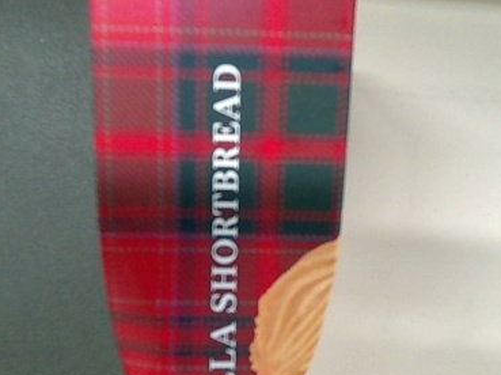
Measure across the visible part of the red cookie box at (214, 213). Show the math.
Real size: about 4.0 cm
Endpoints: (99, 213), (340, 215)
Apparent size = sqrt((340 - 99)^2 + (215 - 213)^2) = 241 px
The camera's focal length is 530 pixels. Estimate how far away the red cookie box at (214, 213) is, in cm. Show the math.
Distance from the camera = focal length * real size / apparent size = 530 * 4.0 / 241 = 8.8 cm
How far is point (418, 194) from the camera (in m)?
0.24
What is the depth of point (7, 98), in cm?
21.9
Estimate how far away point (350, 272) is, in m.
0.24
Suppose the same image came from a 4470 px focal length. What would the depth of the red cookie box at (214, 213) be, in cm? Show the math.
Distance from the camera = focal length * real size / apparent size = 4470 * 4.0 / 241 = 74.2 cm
